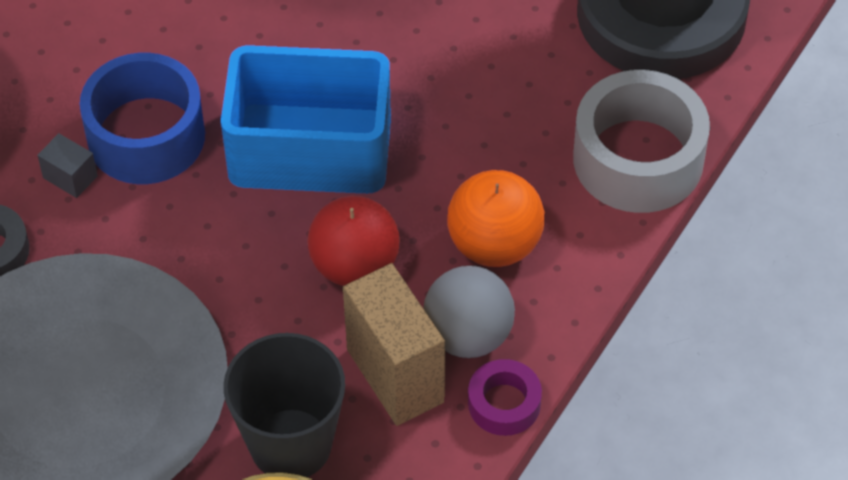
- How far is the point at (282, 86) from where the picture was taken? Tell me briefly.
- Approximately 1.76 m.
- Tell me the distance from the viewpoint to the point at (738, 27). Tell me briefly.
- The depth is 1.79 m.
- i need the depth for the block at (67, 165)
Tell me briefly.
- I'd say 1.72 m.
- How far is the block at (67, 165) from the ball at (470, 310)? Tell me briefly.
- ~0.34 m
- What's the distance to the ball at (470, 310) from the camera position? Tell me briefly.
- Approximately 1.61 m.
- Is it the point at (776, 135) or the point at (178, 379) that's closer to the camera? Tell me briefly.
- That's the point at (178, 379).
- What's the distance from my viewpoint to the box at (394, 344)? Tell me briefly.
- Approximately 1.56 m.
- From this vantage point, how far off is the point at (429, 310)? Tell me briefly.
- About 1.62 m from the camera.
